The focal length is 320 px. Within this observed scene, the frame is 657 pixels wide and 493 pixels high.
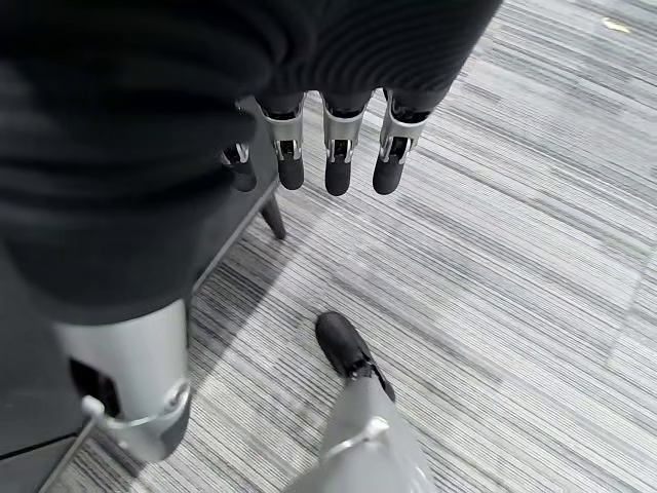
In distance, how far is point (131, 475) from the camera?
52.1 centimetres

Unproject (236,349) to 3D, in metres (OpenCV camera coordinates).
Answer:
(-0.134, 0.156, 0.571)

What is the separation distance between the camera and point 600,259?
0.574 metres

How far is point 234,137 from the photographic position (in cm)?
6.5

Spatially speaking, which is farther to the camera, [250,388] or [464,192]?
[464,192]

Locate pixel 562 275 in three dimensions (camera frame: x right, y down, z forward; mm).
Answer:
(437, 25, 571)

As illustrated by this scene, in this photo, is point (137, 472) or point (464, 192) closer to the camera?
point (137, 472)

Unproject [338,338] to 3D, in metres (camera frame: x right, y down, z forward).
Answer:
(0.042, 0.126, 0.529)

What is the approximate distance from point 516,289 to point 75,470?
80.1cm

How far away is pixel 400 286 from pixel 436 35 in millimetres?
547

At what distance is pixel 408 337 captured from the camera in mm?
558

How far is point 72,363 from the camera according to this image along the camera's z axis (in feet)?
0.229

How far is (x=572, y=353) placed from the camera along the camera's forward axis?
53.3 centimetres

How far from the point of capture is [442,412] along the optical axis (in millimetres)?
521

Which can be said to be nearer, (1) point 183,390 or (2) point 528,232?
(1) point 183,390

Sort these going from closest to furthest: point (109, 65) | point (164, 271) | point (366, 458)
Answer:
point (109, 65) → point (164, 271) → point (366, 458)

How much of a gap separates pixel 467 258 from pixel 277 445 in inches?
18.04

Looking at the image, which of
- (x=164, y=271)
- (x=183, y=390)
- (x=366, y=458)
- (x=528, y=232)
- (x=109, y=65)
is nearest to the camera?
(x=109, y=65)

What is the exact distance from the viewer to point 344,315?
1.873 feet

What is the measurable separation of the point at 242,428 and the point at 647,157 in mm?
908

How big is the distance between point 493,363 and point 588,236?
297 mm

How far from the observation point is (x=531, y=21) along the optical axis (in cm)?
75.4

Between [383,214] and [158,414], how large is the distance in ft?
1.928
